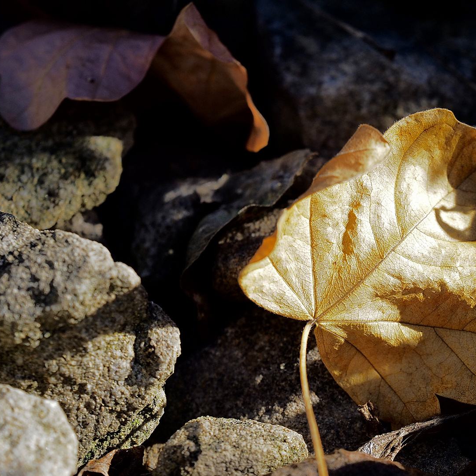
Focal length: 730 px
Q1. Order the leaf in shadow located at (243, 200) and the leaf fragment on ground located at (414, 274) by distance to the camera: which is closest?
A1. The leaf fragment on ground

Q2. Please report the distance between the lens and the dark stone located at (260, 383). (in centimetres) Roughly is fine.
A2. Around 15 cm

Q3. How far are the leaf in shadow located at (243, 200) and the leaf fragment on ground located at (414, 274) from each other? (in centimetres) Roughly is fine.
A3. Around 5 cm

